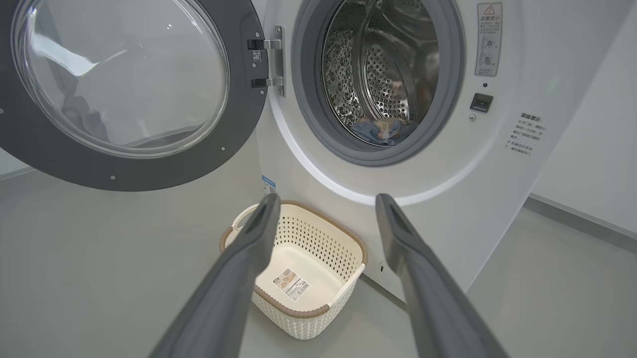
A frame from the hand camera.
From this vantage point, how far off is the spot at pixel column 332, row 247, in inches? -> 22.6 inches.
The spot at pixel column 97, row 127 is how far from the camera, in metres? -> 0.356 metres.
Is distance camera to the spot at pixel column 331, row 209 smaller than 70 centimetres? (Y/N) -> Y.
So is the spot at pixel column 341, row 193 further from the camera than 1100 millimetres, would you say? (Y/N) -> N.
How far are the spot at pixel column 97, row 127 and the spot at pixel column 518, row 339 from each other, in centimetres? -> 86.6 centimetres.
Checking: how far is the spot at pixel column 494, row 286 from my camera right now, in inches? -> 23.5 inches.
